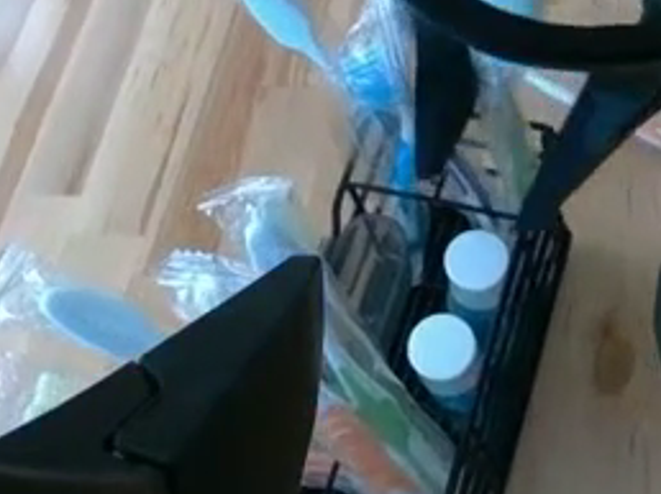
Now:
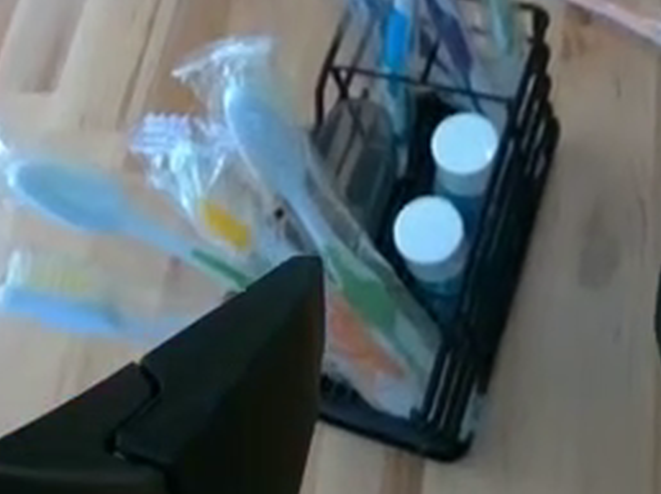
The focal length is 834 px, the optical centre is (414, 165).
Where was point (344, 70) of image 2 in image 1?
[360, 187]
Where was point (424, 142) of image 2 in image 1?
[437, 257]
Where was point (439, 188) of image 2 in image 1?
[452, 304]
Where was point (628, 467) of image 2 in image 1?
out of view
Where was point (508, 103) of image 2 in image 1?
[518, 220]
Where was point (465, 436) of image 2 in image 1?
out of view
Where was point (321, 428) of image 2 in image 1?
out of view
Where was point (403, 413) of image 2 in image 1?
out of view
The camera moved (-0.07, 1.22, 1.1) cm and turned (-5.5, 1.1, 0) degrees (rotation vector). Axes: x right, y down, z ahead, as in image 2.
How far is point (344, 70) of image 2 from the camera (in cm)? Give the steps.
Match in image 1: (360, 187)
Lens distortion: small
Corrected for the turn = (360, 187) rotated by (5.5, -1.1, 0) degrees = (344, 107)
Disparity in y = 107 - 70 = 37 px
Pixels from centre = 107 - 165 = -58 px
Depth = (focal length * move down - pixels from centre * move ahead) / disparity = (834 * 1.22 - (-58) * 1.1) / 37 = (1017.48 - (-63.8)) / 37 = 1081.28 / 37 = 29.2 cm
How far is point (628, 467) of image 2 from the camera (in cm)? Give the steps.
Match in image 1: out of view, so can't triangulate
Depth: about 31.9 cm
